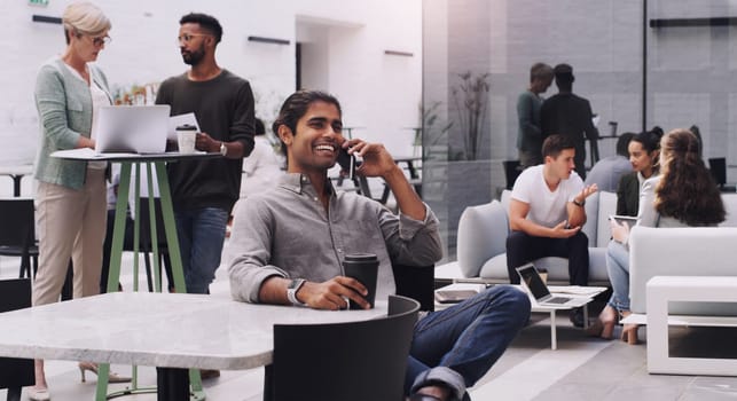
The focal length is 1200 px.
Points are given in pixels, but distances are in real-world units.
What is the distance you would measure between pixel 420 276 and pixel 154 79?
37.0 feet

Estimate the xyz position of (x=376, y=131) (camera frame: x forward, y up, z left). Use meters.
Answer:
(19.61, 1.14, -0.13)

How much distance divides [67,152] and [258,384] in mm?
1446

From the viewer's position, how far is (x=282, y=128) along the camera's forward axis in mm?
3342

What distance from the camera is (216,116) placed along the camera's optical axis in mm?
5234

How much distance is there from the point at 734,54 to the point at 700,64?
23 cm

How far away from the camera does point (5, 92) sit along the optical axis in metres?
11.9

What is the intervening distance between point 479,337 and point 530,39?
602 centimetres

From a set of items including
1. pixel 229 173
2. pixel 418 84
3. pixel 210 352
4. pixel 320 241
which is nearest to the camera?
pixel 210 352

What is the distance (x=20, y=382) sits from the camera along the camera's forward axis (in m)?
3.07

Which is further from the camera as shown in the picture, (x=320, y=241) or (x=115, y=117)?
(x=115, y=117)

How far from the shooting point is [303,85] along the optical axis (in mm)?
19875

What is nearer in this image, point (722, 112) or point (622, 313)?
point (622, 313)

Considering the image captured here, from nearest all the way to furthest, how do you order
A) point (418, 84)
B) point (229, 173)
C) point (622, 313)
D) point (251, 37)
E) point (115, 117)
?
point (115, 117) < point (229, 173) < point (622, 313) < point (251, 37) < point (418, 84)

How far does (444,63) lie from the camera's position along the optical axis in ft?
29.6

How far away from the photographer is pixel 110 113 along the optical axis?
436cm

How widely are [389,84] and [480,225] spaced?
505 inches

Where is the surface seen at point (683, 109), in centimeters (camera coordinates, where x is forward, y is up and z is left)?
(846, 64, -223)

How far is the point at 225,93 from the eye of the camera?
5.25m

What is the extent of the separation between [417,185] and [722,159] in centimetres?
792

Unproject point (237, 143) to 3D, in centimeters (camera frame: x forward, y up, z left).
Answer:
(512, 24, 56)

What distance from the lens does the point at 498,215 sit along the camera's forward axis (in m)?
7.80

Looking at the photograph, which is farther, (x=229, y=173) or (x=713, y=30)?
(x=713, y=30)
